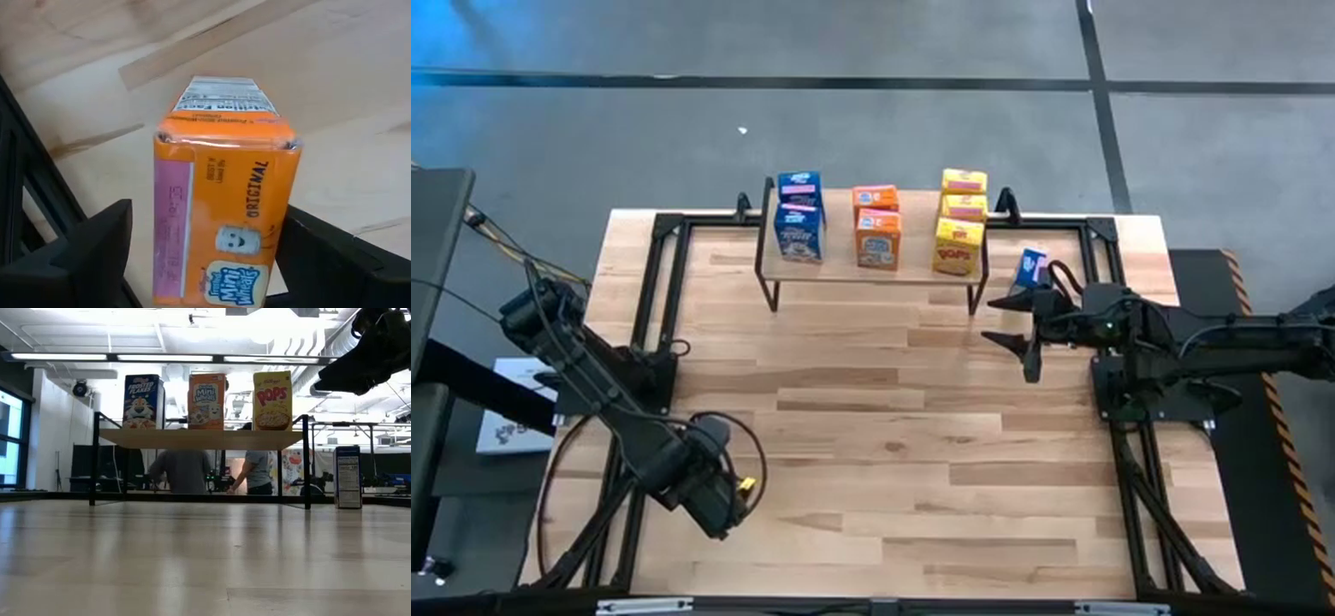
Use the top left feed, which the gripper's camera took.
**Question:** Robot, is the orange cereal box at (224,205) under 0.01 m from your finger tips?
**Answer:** No.

